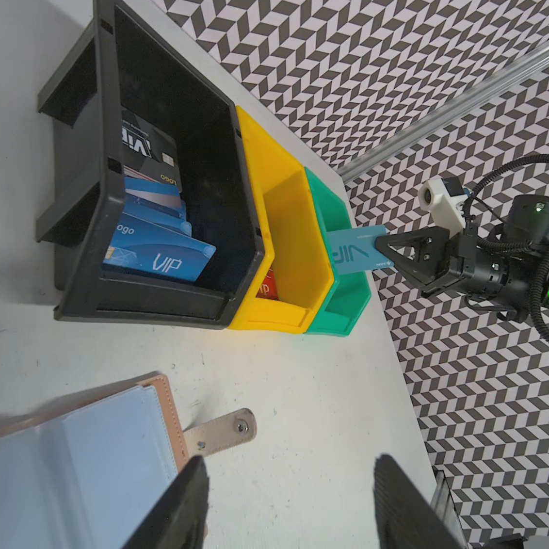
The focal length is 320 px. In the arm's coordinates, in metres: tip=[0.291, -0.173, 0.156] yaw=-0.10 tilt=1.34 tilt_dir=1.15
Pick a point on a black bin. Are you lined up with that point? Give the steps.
Black bin: pixel (164, 301)
Where the gripper would land if lowered straight down: (53, 506)
Gap right in the image: about 0.009 m
Gap up in the image: about 0.102 m
Image right, in the arm's axes = (cos(yaw), sin(yaw)) = (cos(-0.10), sin(-0.10)) = (0.995, -0.100)
Image up, in the arm's axes = (-sin(yaw), cos(yaw)) = (0.100, 0.995)
Move = gap right * image right + gap up * image up = 0.009 * (0.995, -0.100) + 0.102 * (0.100, 0.995) = (0.019, 0.101) m
Target = tip + move = (0.291, -0.173) + (0.019, 0.101) = (0.310, -0.072) m
Length of the move = sqrt(0.019^2 + 0.101^2) = 0.103 m
Lined up (within 0.02 m)? 0.103 >= 0.02, so no
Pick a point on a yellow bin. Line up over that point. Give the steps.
Yellow bin: pixel (296, 256)
Where the gripper would land if lowered straight down: (53, 506)
Gap right in the image: about 0.146 m
Gap up in the image: about 0.236 m
Image right, in the arm's axes = (cos(yaw), sin(yaw)) = (cos(-0.10), sin(-0.10)) = (0.995, -0.100)
Image up, in the arm's axes = (-sin(yaw), cos(yaw)) = (0.100, 0.995)
Move = gap right * image right + gap up * image up = 0.146 * (0.995, -0.100) + 0.236 * (0.100, 0.995) = (0.169, 0.220) m
Target = tip + move = (0.291, -0.173) + (0.169, 0.220) = (0.460, 0.047) m
Length of the move = sqrt(0.169^2 + 0.220^2) = 0.277 m
Lined up already (within 0.02 m)? 0.277 >= 0.02, so no
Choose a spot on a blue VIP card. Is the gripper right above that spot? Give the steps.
Blue VIP card: pixel (354, 254)
Where the gripper would land if lowered straight down: (53, 506)
Gap right in the image: about 0.216 m
Gap up in the image: about 0.268 m
Image right, in the arm's axes = (cos(yaw), sin(yaw)) = (cos(-0.10), sin(-0.10)) = (0.995, -0.100)
Image up, in the arm's axes = (-sin(yaw), cos(yaw)) = (0.100, 0.995)
Move = gap right * image right + gap up * image up = 0.216 * (0.995, -0.100) + 0.268 * (0.100, 0.995) = (0.242, 0.245) m
Target = tip + move = (0.291, -0.173) + (0.242, 0.245) = (0.533, 0.072) m
Length of the move = sqrt(0.242^2 + 0.245^2) = 0.344 m
Lined up (within 0.02 m)? 0.344 >= 0.02, so no
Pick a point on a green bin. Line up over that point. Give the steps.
Green bin: pixel (348, 297)
Where the gripper would land if lowered straight down: (53, 506)
Gap right in the image: about 0.277 m
Gap up in the image: about 0.259 m
Image right, in the arm's axes = (cos(yaw), sin(yaw)) = (cos(-0.10), sin(-0.10)) = (0.995, -0.100)
Image up, in the arm's axes = (-sin(yaw), cos(yaw)) = (0.100, 0.995)
Move = gap right * image right + gap up * image up = 0.277 * (0.995, -0.100) + 0.259 * (0.100, 0.995) = (0.302, 0.230) m
Target = tip + move = (0.291, -0.173) + (0.302, 0.230) = (0.593, 0.057) m
Length of the move = sqrt(0.302^2 + 0.230^2) = 0.380 m
Lined up already (within 0.02 m)? 0.380 >= 0.02, so no
